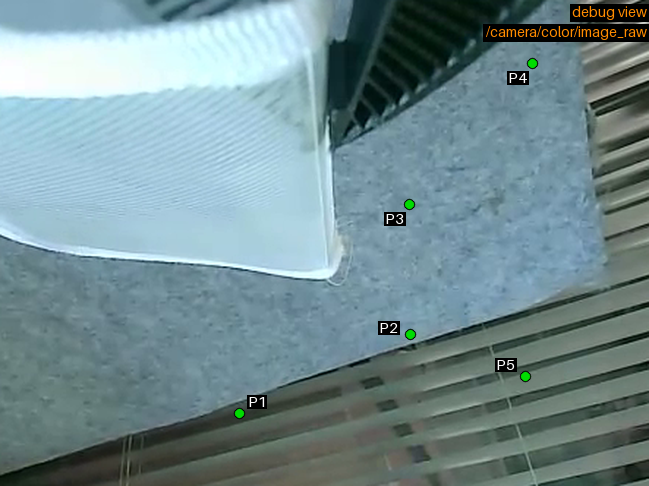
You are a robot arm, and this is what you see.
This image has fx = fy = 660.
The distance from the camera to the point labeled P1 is 69 centimeters.
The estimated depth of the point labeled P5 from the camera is 60 centimeters.
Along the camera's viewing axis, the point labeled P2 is 55 centimeters out.
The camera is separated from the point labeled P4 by 35 centimeters.
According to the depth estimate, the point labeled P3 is 43 centimeters from the camera.
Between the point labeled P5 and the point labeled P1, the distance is 29 centimeters.
